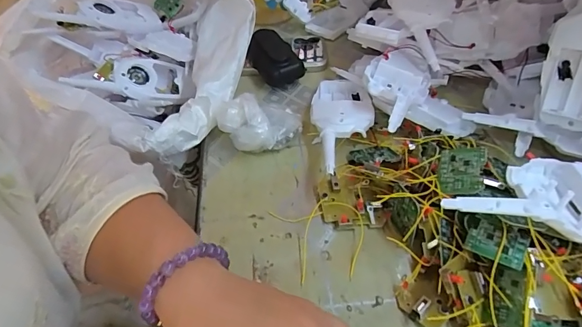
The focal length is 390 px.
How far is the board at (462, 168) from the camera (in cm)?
30.7
